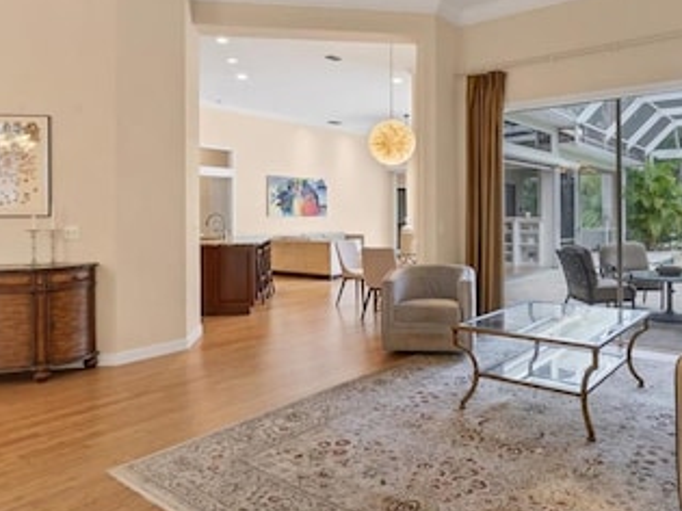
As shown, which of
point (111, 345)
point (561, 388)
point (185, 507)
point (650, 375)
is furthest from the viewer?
point (111, 345)

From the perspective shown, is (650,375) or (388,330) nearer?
(650,375)

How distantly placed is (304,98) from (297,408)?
7.12 metres

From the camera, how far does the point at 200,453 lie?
317 centimetres

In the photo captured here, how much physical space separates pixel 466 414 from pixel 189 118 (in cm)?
363

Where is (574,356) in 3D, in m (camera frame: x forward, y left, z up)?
(4.09, -1.75, -0.73)

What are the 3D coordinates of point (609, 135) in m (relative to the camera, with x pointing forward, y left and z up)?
(5.50, -2.80, 1.25)

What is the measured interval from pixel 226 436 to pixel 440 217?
10.5ft

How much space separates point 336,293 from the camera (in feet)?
29.8

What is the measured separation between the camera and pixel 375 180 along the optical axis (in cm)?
1352

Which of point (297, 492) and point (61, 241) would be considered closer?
point (297, 492)

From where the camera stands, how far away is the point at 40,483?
2.93 meters

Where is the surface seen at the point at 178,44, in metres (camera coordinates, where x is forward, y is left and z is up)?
(5.06, 1.43, 1.92)

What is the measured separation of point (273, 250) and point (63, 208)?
6.61 meters

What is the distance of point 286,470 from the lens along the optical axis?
115 inches

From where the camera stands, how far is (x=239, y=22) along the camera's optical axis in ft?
17.5

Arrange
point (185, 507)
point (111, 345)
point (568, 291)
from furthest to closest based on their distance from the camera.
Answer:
point (568, 291)
point (111, 345)
point (185, 507)

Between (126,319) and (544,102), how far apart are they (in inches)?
170

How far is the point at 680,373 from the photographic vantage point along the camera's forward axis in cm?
212

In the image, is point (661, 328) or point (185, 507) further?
point (661, 328)

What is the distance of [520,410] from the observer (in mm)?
3580

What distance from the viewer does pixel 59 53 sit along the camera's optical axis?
4.69 meters

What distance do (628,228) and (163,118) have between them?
4.76 m
